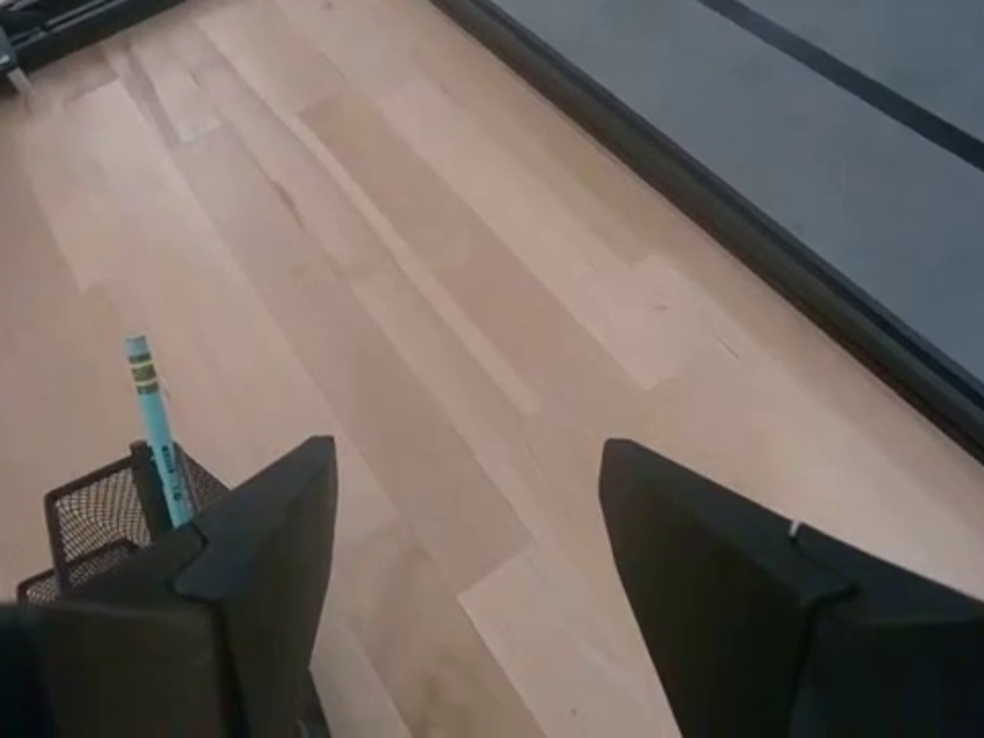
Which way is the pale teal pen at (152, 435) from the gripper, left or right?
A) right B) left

B

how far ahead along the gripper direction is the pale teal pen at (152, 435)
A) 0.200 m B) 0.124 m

B

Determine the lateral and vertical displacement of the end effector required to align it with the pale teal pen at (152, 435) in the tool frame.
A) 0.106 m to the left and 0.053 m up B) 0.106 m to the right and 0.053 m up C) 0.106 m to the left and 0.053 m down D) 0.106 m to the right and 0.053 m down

C

